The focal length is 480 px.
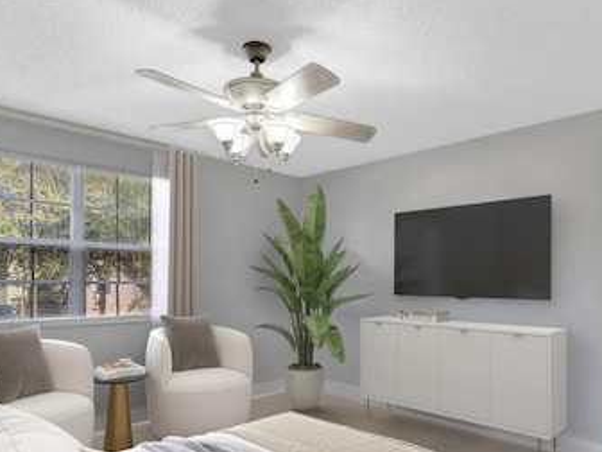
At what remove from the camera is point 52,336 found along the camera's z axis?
3537mm

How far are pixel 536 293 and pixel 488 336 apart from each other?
0.53 metres

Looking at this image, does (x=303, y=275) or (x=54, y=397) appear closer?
(x=54, y=397)

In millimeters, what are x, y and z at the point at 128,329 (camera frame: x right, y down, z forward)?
(-1445, 880, 3931)

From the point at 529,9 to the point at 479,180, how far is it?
198 centimetres

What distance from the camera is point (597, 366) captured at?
3153 millimetres

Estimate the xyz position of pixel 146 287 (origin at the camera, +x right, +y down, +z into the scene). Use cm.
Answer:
(-136, 56, 417)

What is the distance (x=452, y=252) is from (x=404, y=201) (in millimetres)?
705

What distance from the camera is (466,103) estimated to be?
321 centimetres

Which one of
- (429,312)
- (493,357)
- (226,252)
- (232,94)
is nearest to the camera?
(232,94)

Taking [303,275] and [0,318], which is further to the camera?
[303,275]

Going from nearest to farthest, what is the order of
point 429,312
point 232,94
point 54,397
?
point 232,94, point 54,397, point 429,312

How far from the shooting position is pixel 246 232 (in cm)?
487

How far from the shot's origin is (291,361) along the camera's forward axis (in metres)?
5.06

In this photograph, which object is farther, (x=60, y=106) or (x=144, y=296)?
(x=144, y=296)

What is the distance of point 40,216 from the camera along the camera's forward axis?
3674 mm

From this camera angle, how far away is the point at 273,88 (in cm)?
220

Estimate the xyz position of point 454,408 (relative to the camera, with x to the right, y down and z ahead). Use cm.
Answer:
(114, 136, 340)

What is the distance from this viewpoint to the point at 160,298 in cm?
408

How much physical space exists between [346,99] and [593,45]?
1.33 metres

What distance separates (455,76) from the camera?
280 cm

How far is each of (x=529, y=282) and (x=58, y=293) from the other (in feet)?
11.8

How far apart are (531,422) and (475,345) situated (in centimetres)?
61
